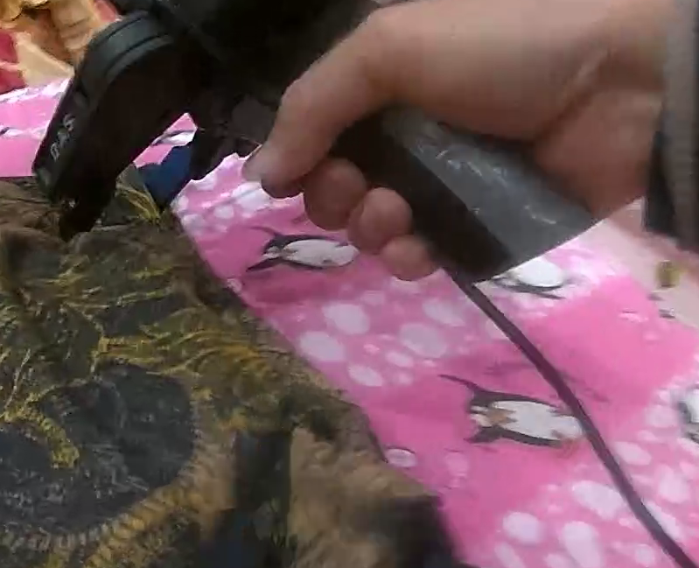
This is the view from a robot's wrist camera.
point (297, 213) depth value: 0.306 metres.
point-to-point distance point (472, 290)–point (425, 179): 0.145 metres.
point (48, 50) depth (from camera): 0.662 metres.
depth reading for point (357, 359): 0.232 metres.
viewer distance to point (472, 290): 0.273 metres.
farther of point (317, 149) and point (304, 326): Point (304, 326).
